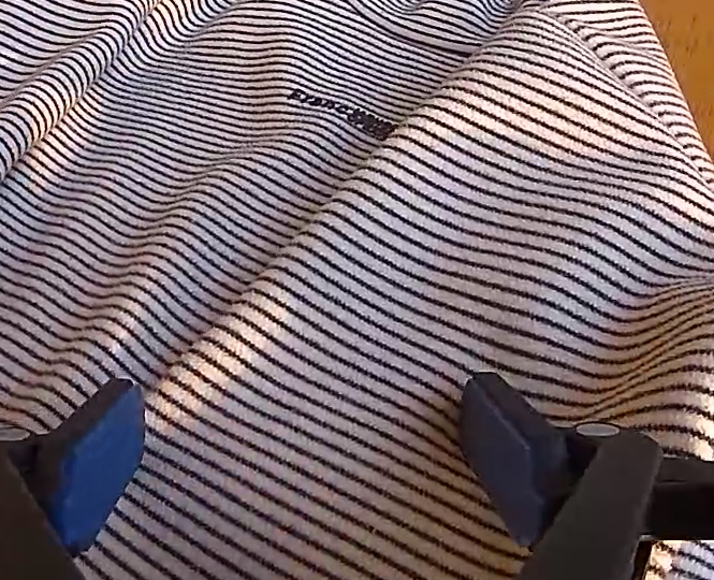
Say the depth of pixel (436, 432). 16.4 cm
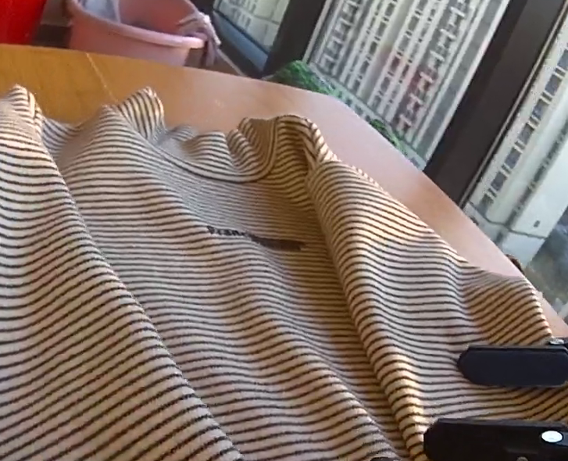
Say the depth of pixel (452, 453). 18.6 cm
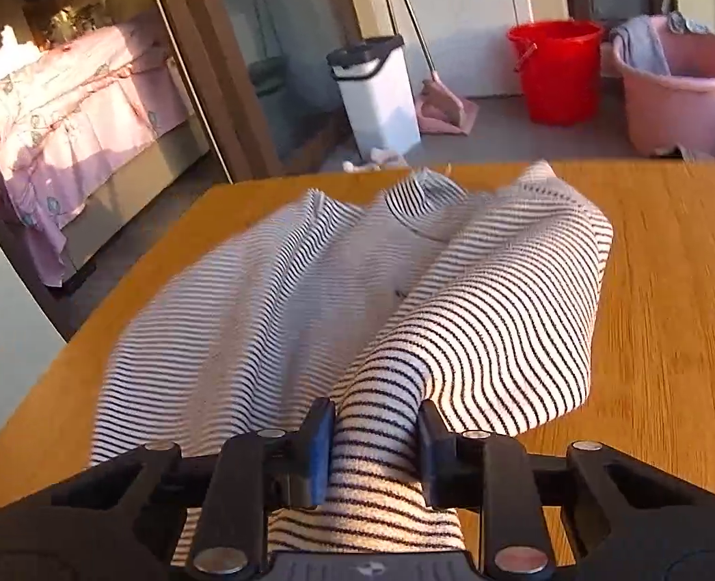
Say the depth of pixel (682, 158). 107.7 cm
